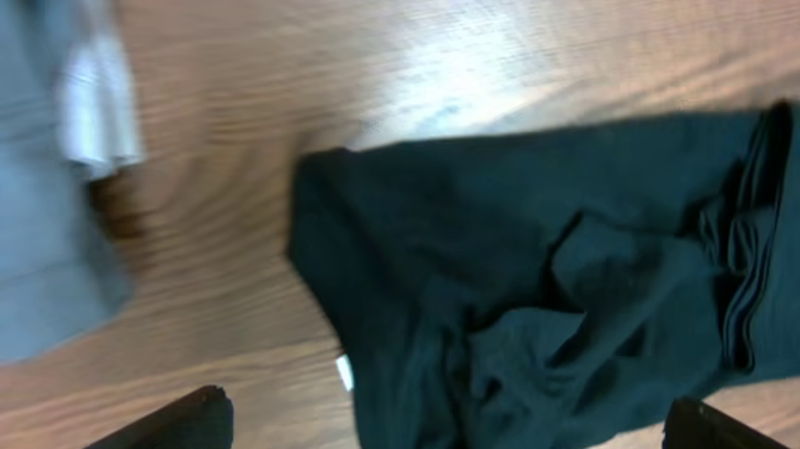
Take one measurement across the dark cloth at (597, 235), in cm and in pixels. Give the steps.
Actual size ≈ 20.3 cm
Opposite edges: (586, 128), (618, 431)
Apparent size = √((618 − 586)² + (431 − 128)²) = 305 px
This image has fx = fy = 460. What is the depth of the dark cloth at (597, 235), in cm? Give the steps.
Distance = focal length × actual size ÷ apparent size = 460 × 20.3 ÷ 305 = 30.6 cm
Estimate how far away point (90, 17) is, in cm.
21.3
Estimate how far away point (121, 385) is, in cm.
27.8
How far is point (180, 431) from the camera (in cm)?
7.7
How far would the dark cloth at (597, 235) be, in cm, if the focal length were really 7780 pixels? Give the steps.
Distance = focal length × actual size ÷ apparent size = 7780 × 20.3 ÷ 305 = 517.8 cm
